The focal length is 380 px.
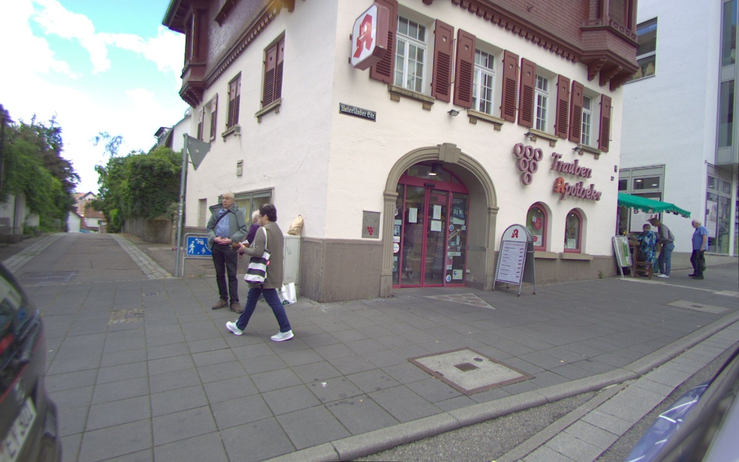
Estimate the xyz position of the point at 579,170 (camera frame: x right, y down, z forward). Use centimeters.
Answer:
(564, -142, 1001)

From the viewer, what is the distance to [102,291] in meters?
6.91

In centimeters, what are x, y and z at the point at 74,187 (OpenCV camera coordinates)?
(-2944, -382, 3878)

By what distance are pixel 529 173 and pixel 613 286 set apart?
3.27 meters

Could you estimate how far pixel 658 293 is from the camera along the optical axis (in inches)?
329

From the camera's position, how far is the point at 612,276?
1077 cm

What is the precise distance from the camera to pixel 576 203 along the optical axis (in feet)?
33.5

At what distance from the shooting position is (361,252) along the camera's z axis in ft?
22.2

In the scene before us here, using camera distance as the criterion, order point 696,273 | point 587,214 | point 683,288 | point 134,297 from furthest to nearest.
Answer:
point 696,273 > point 587,214 > point 683,288 > point 134,297

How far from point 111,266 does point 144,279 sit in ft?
7.91

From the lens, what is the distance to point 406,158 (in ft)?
23.9

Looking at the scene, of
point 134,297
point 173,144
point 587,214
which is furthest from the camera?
point 173,144

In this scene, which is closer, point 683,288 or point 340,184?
point 340,184

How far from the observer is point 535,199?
9.36 meters

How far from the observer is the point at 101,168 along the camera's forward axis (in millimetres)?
49289

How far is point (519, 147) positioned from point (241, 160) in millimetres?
7017

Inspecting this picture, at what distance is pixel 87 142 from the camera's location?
1937 inches

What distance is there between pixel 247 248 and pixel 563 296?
6485 millimetres

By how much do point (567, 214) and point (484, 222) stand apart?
2962mm

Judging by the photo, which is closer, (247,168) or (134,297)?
(134,297)

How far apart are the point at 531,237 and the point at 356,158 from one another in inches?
218

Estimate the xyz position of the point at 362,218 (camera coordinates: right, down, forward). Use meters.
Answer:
(-0.04, -0.14, 6.87)

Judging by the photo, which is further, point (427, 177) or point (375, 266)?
point (427, 177)
